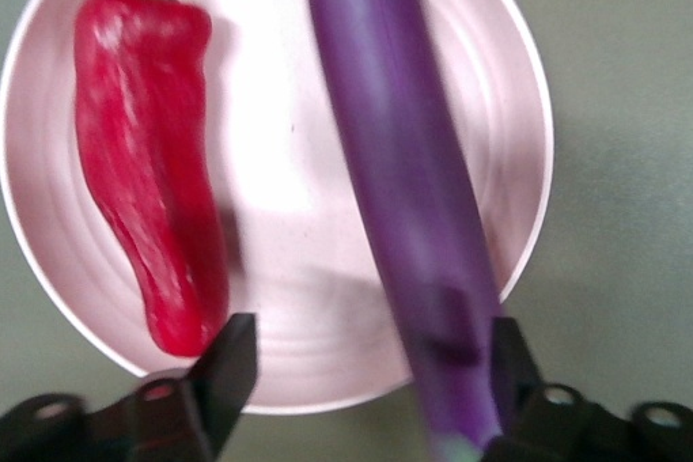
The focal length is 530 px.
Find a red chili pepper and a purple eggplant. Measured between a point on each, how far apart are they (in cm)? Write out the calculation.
Red chili pepper: pixel (140, 40), depth ≈ 17.1 cm
Purple eggplant: pixel (400, 144), depth ≈ 16.0 cm
Gap across the image ≈ 9.2 cm
Depth gap = 17.1 - 16.0 = 1.1 cm
Straight-line distance = √(gap across the image² + depth gap²) = √(9.2² + 1.1²) = 9.3 cm
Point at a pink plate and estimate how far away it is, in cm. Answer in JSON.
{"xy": [300, 261], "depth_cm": 21.3}
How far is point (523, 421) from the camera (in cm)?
10.0
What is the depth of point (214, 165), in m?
0.21
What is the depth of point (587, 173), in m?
0.22
